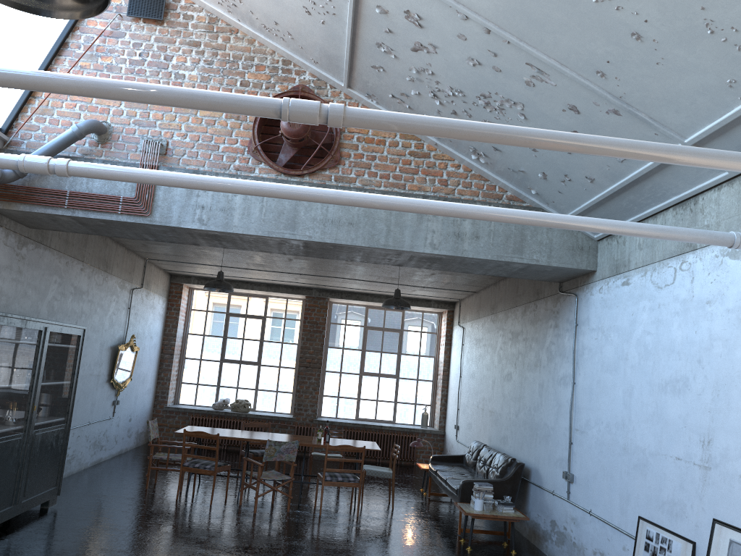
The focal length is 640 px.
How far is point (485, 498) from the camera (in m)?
8.282
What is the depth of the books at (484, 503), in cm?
827.0
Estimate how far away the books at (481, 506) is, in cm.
826.6
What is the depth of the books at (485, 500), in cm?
829.2
